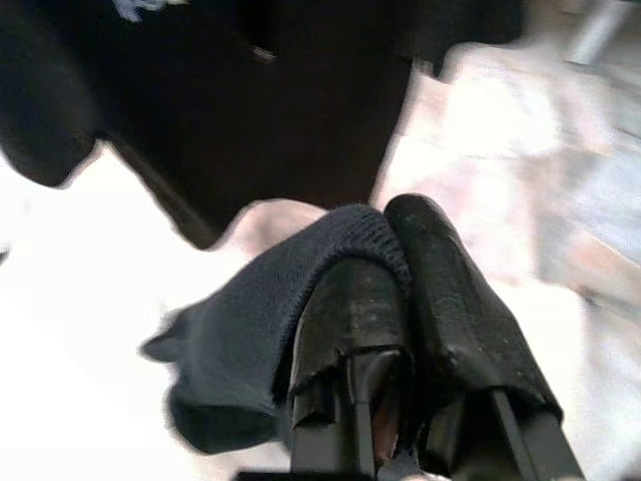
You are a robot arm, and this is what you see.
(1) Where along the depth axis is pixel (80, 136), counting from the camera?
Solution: approx. 351 mm
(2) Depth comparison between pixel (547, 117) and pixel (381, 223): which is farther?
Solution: pixel (547, 117)
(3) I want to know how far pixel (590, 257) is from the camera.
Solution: approx. 811 mm
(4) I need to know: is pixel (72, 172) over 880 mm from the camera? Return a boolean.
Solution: false
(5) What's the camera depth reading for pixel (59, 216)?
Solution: approx. 832 mm
